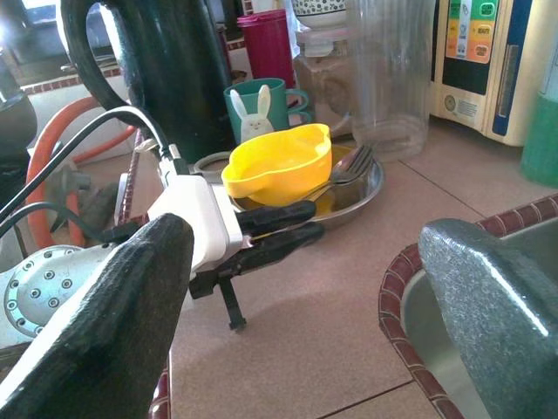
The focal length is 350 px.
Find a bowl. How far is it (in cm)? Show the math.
Location: (258, 166)
Edges: (223, 182), (331, 155)
Size in pixels = √((331 − 223)² + (182 − 155)²) = 111 px
True size ≈ 10.8 cm
Depth = focal length × true size ÷ size in pixels = 350 × 10.8 ÷ 111 = 34.1 cm
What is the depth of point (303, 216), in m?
0.267
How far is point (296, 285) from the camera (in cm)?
27.9
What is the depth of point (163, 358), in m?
0.078
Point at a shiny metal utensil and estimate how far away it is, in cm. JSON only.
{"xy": [357, 161], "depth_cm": 37.0}
